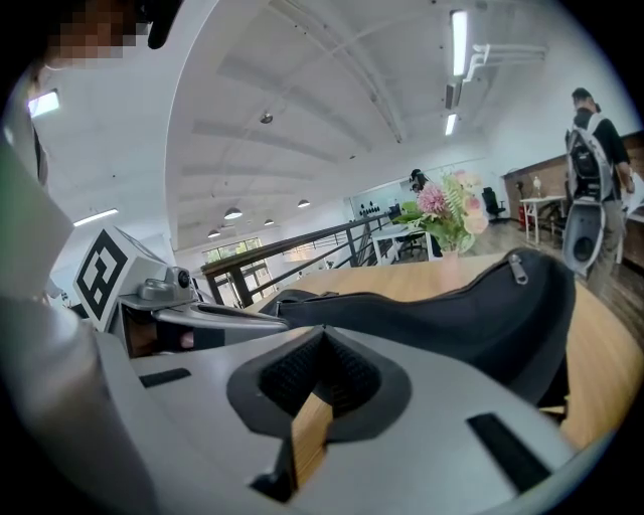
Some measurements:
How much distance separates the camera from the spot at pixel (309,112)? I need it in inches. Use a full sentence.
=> From the lens, the spot at pixel (309,112) is about 99.7 inches away.
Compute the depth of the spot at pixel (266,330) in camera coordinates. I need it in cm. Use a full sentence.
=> The distance between the lens and the spot at pixel (266,330) is 10.5 centimeters.
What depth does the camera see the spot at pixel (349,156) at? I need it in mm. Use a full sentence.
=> Measured from the camera, the spot at pixel (349,156) is 5094 millimeters away.
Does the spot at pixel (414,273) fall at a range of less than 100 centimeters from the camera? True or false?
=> True.
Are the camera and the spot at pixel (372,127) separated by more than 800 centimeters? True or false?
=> False.
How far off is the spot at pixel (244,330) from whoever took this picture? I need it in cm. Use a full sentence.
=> Looking through the camera, the spot at pixel (244,330) is about 9.6 centimeters away.
